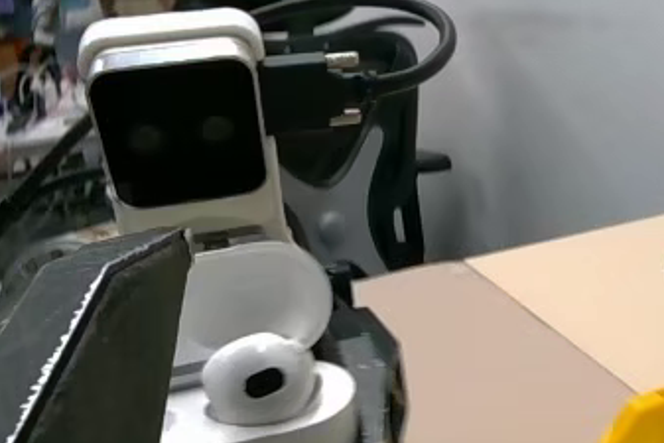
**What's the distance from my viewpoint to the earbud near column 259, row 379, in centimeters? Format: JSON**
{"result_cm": 17.6}

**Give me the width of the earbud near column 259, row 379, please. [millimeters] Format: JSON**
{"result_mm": 25}

